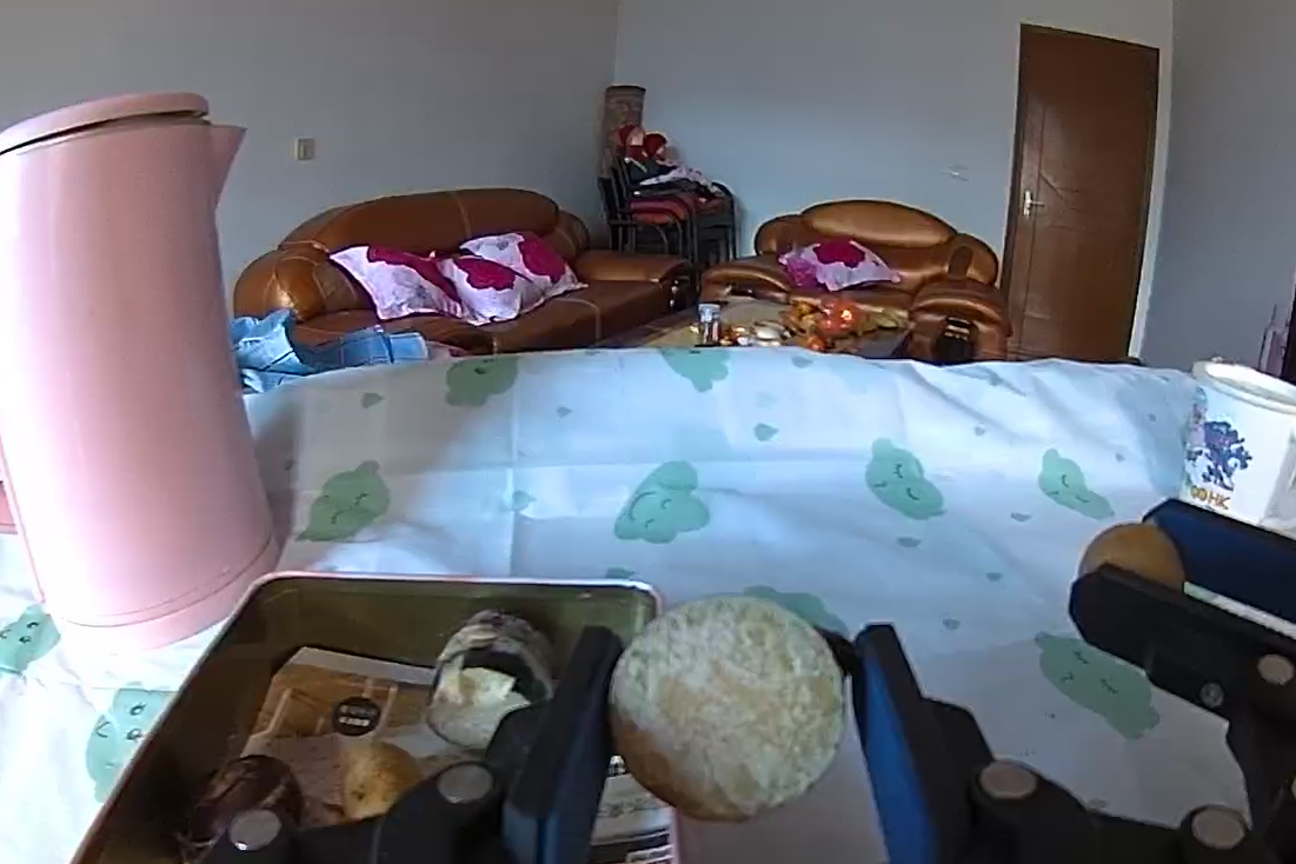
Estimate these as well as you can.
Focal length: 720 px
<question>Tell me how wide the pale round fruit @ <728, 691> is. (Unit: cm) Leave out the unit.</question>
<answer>3.4</answer>
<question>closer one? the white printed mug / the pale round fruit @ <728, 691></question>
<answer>pale round fruit</answer>
